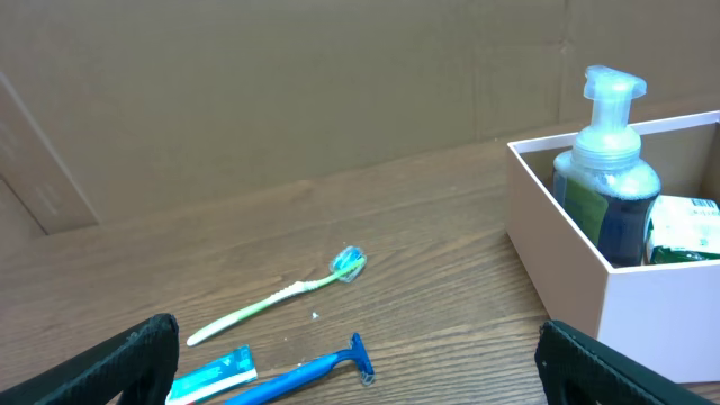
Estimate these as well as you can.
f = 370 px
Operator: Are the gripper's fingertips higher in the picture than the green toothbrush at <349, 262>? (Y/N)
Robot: N
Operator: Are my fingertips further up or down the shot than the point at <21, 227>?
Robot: down
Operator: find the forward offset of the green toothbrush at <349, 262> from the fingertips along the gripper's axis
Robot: 24.9 centimetres
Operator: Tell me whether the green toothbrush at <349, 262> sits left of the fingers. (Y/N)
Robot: Y
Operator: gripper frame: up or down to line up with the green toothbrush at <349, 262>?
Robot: down
